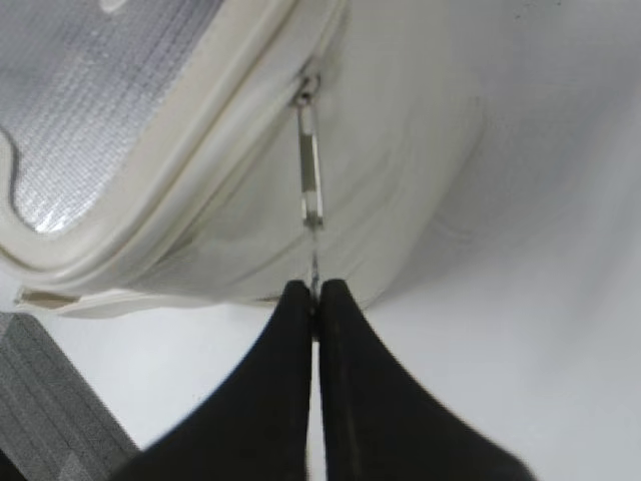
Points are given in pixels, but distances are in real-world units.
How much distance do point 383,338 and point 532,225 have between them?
2.83 inches

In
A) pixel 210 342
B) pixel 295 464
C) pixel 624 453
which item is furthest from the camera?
pixel 210 342

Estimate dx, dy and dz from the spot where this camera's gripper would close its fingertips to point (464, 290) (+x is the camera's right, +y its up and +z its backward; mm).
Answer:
(55, 0, -66)

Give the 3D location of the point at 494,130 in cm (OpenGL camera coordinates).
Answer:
(6.6, 3.5, -19.1)

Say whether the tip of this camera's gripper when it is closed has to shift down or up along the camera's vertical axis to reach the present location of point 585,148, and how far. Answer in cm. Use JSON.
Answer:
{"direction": "up", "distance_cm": 5.1}

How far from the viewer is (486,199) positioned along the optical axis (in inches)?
7.39

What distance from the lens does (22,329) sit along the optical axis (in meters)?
0.315

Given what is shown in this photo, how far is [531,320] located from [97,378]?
8.98 inches

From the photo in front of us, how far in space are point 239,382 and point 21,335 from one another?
29.9 centimetres

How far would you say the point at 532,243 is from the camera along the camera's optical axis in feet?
0.583

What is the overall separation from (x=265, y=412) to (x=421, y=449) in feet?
0.073

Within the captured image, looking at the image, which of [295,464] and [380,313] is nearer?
[295,464]

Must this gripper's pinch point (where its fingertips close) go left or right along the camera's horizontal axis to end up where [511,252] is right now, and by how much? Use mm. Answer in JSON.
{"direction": "right", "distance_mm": 70}

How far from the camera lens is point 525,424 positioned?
0.559ft

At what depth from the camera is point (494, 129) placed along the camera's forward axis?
0.627 ft

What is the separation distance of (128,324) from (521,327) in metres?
0.200

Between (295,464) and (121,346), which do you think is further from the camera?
(121,346)

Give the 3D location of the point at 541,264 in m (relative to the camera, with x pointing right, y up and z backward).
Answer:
(0.078, -0.015, -0.175)

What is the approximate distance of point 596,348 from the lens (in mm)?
164

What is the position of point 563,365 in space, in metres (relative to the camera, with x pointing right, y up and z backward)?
(0.081, -0.048, -0.167)

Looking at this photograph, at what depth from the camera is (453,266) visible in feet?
0.623

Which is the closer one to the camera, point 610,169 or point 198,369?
point 610,169

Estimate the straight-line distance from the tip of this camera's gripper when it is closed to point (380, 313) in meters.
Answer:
0.085

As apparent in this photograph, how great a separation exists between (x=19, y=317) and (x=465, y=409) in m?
0.282

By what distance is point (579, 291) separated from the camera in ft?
0.553

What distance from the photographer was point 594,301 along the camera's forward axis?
0.544ft

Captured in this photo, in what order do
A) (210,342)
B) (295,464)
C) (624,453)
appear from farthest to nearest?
(210,342) → (624,453) → (295,464)
